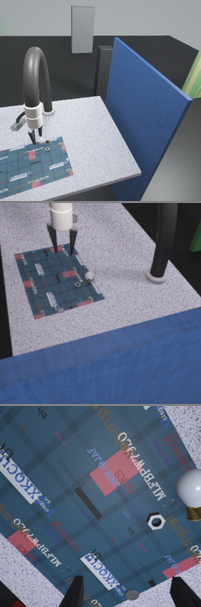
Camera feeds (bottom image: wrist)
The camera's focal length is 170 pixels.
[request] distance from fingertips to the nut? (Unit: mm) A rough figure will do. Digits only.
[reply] 140
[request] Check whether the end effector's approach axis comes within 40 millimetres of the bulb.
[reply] no
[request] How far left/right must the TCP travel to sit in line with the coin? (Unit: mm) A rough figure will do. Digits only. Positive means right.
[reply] 31
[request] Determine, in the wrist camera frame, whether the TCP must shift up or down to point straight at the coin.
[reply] down
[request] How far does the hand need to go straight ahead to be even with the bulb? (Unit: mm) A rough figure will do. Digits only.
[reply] 97
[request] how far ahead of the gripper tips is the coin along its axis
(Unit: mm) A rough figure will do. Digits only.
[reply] 129
